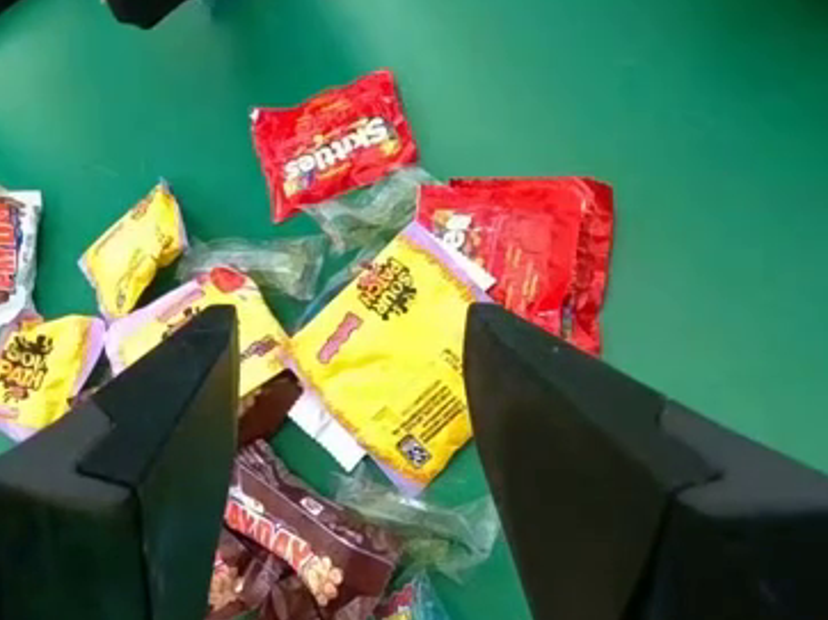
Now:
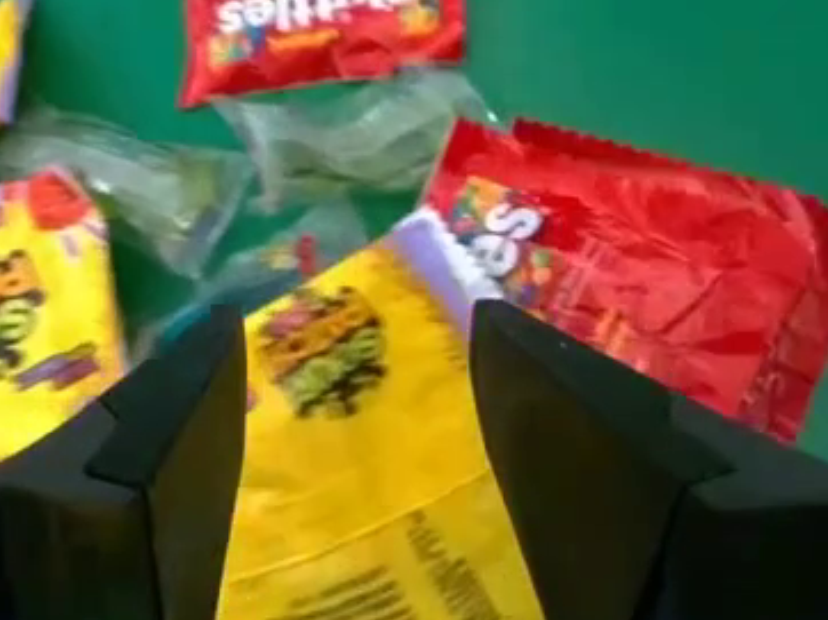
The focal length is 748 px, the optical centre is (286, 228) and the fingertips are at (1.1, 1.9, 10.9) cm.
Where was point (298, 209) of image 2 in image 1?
[355, 249]
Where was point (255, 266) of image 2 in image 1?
[340, 278]
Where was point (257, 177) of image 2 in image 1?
[329, 239]
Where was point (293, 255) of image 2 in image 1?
[358, 266]
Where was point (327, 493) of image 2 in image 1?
[404, 352]
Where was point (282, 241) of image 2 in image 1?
[351, 265]
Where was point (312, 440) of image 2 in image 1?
[391, 328]
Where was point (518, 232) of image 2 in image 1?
[462, 226]
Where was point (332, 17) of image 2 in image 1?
[346, 156]
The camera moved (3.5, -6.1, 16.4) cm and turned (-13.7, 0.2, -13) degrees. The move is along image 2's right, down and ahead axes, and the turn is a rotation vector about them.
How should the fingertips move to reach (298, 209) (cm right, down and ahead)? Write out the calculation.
Same point in image 1: (355, 249)
Lens distortion: small
Corrected for the turn = (355, 249) rotated by (13.7, -0.2, 13) degrees = (368, 85)
Parallax in y = 85 - 209 = -124 px
Pixels from centre = 85 - 228 = -143 px
Depth = (focal length * move down - pixels from centre * move ahead) / parallax = (748 * (-6.1) - (-143) * 16.4) / (-124) = (-4562.8 - (-2345.2)) / (-124) = -2217.6 / (-124) = 17.9 cm
Right of the camera = (x - centre x) * depth / focal length = (298 - 286) * 17.9 / 748 = 0.3 cm
Down from the camera = (y - centre y) * depth / focal length = (209 - 228) * 17.9 / 748 = -0.5 cm
From the fingertips = (right, down, depth) - fingertips = (0.3, -0.5, 17.9) - (1.1, 1.9, 10.9) = (-0.8, -2.4, 7.0) cm
Between the fingers? no
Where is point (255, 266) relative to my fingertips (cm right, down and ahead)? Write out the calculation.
Same point in image 1: (340, 278)
Lens distortion: small
Corrected for the turn = (340, 278) rotated by (13.7, -0.2, 13) degrees = (346, 110)
Parallax in y = 110 - 266 = -156 px
Pixels from centre = 110 - 228 = -118 px
Depth = (focal length * move down - pixels from centre * move ahead) / parallax = (748 * (-6.1) - (-118) * 16.4) / (-156) = (-4562.8 - (-1935.2)) / (-156) = -2627.6 / (-156) = 16.8 cm
Right of the camera = (x - centre x) * depth / focal length = (255 - 286) * 16.8 / 748 = -0.7 cm
Down from the camera = (y - centre y) * depth / focal length = (266 - 228) * 16.8 / 748 = 0.9 cm
From the fingertips = (right, down, depth) - fingertips = (-0.7, 0.9, 16.8) - (1.1, 1.9, 10.9) = (-1.8, -1.0, 5.9) cm
Between the fingers? no
